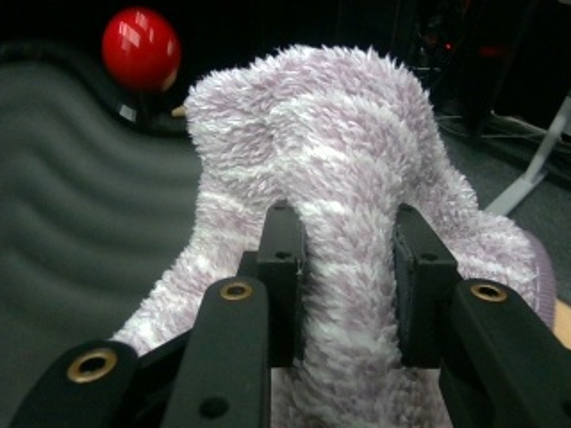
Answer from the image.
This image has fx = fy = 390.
**How far is the cloth at pixel [343, 179] from me, looking through this camera (centimeters)?**
About 9.2 cm

**How far off is the spot at pixel [455, 88] from whoever took this picture (centimeters)?**
About 180.3 cm

**what depth is the spot at pixel [200, 131] at
Use centimeters.**
About 12.0 cm

